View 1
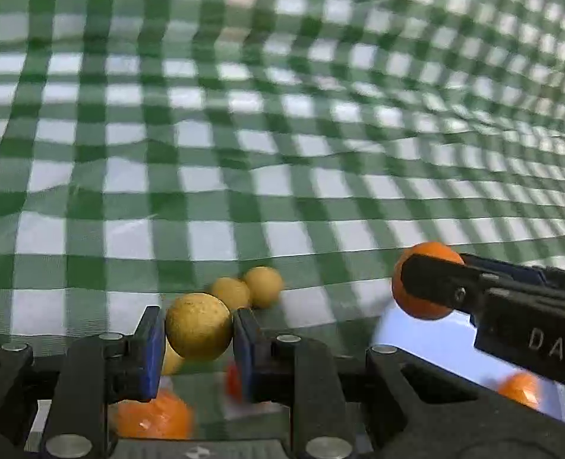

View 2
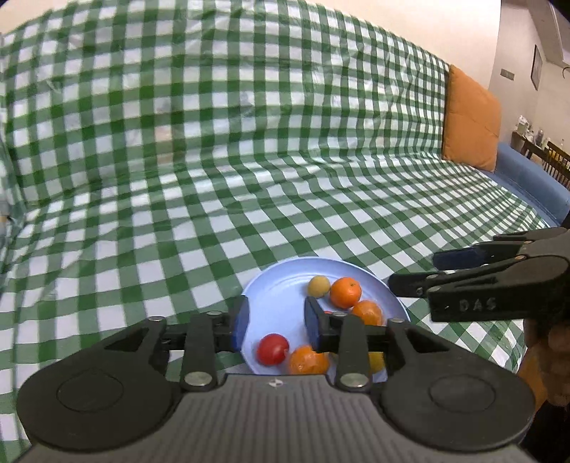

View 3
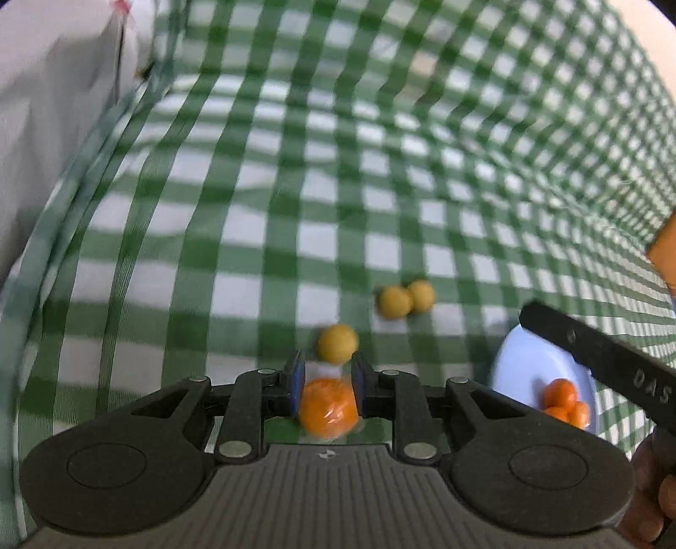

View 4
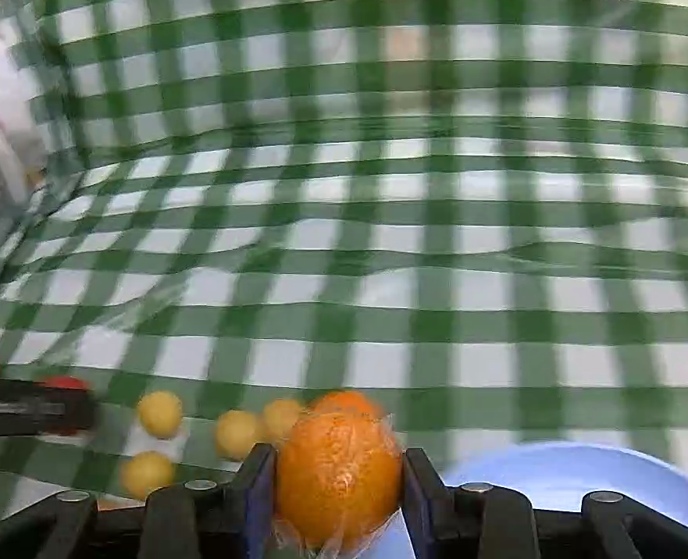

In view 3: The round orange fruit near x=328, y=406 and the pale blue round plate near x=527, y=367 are 223 mm apart.
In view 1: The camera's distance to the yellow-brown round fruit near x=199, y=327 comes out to 132 mm.
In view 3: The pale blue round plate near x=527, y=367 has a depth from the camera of 264 mm.
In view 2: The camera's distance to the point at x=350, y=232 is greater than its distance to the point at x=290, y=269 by 107 mm.
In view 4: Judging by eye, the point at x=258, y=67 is 498 mm from the camera.
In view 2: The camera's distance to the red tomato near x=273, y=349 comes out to 235 mm.
